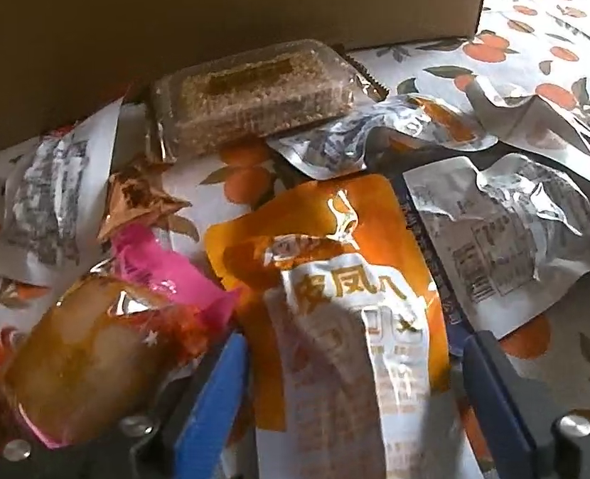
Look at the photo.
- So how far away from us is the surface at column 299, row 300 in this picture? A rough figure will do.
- ~0.12 meters
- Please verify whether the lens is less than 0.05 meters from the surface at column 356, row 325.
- No
